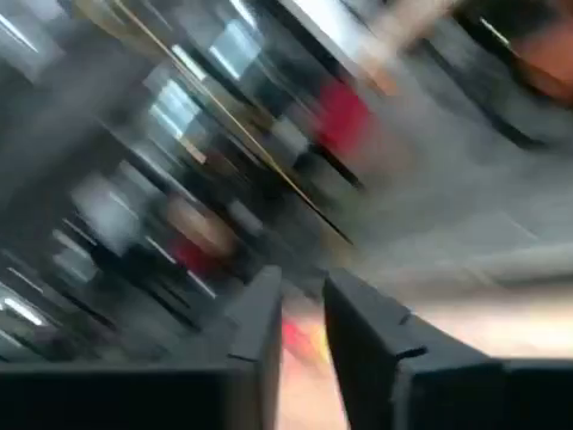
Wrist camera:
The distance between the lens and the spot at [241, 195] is 2.90m.
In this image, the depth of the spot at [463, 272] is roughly 0.48m.
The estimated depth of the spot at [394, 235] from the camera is 2.32m.
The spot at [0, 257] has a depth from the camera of 2.83m.
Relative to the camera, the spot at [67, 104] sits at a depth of 2.94m.
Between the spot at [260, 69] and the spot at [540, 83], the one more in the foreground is the spot at [540, 83].
